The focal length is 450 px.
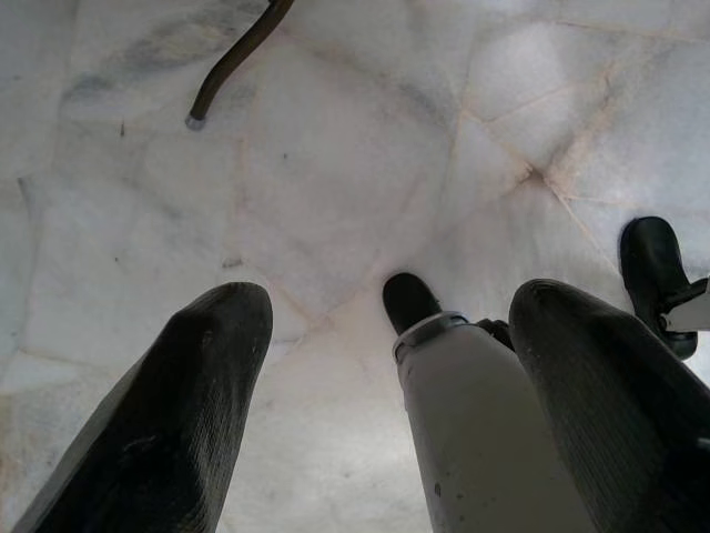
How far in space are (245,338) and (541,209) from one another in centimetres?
62.5

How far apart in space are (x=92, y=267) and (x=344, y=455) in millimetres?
486

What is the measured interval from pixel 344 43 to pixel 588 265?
0.475 m

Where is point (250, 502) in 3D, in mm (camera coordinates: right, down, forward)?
(-164, 360, 684)

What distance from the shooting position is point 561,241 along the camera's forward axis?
24.92 inches

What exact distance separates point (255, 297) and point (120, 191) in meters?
0.704

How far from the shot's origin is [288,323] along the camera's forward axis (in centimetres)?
67.3

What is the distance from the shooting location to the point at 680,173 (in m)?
0.619

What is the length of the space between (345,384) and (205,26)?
0.579 m

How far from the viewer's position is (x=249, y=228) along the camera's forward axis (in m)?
0.678

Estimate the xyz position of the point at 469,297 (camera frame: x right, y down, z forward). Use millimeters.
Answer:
(160, 45, 645)

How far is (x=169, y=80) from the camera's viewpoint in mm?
689

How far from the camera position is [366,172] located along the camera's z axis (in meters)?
0.661

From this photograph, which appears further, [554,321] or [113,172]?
[113,172]

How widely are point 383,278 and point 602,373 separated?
590mm

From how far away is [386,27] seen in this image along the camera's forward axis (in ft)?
2.160

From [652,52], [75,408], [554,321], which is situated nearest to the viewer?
[554,321]

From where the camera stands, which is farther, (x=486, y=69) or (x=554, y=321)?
(x=486, y=69)

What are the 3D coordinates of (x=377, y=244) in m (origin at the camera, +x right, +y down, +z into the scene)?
(0.029, -0.030, 0.659)

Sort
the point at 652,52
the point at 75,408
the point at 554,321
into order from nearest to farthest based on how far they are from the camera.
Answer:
the point at 554,321, the point at 652,52, the point at 75,408

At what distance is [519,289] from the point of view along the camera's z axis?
0.104 m

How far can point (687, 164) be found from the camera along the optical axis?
0.618 metres
